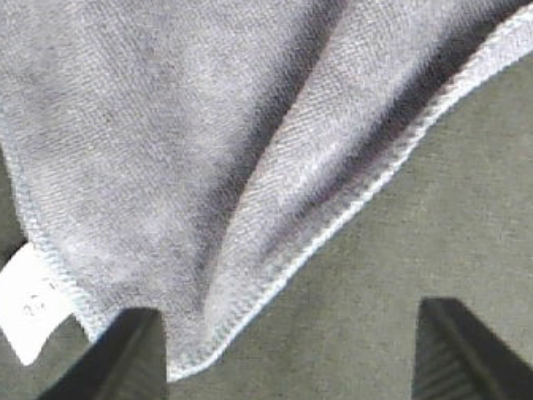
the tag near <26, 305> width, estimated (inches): 0.8
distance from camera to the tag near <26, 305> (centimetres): 21.9
